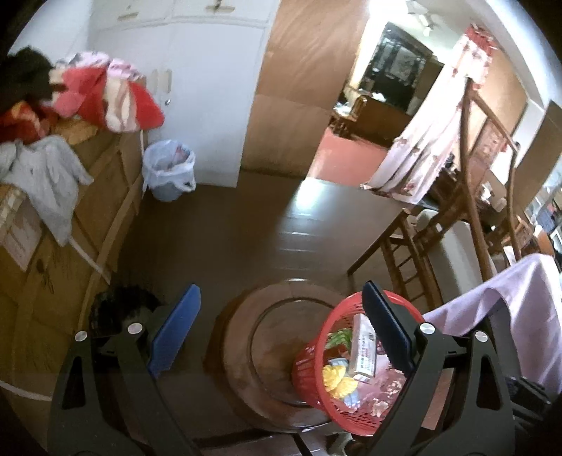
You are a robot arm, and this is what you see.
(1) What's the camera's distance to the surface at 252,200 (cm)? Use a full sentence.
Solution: The surface at 252,200 is at a depth of 116.9 cm.
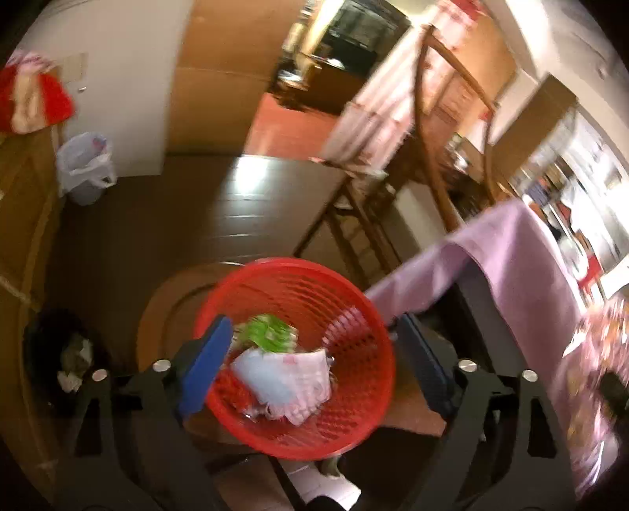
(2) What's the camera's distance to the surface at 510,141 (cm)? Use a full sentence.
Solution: The surface at 510,141 is at a depth of 166.8 cm.
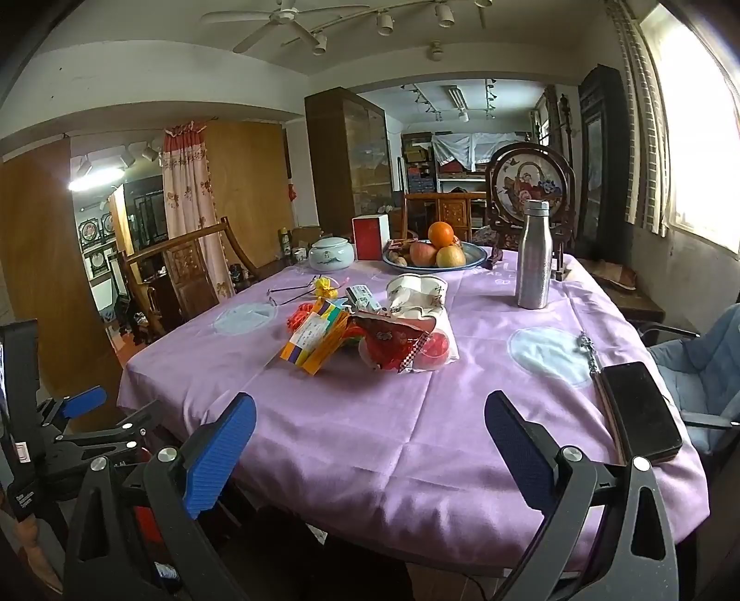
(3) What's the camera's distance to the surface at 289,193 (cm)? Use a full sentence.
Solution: The surface at 289,193 is at a depth of 268.8 cm.
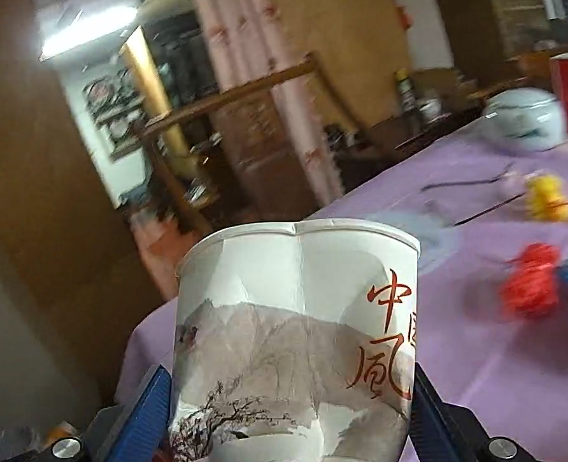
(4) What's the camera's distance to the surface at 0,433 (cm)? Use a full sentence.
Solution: The surface at 0,433 is at a depth of 105.9 cm.
